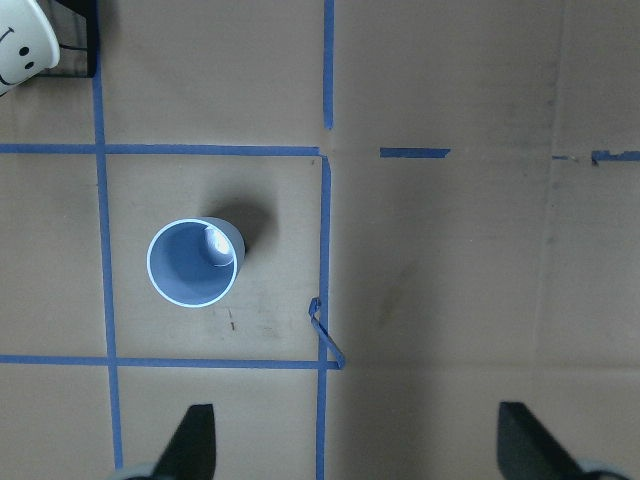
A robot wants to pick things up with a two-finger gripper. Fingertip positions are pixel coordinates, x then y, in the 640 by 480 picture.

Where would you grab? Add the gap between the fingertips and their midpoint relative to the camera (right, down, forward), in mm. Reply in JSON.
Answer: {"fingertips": [[167, 220], [227, 297]], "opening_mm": 90, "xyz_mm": [-118, 19, 432]}

